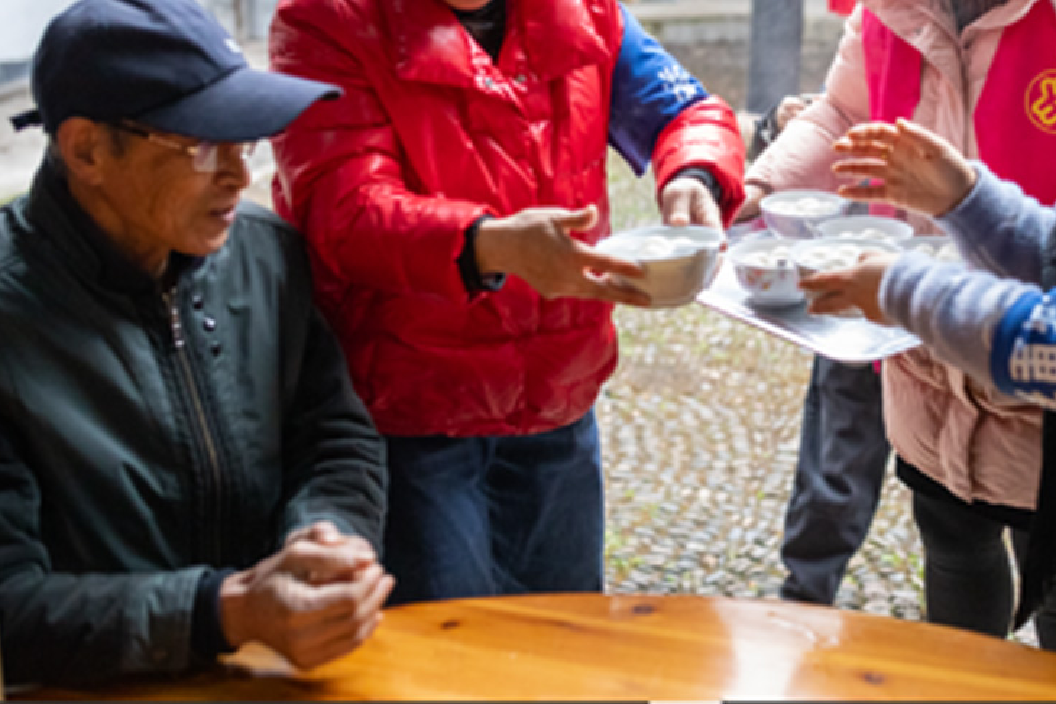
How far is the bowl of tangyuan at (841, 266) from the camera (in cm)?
223.0
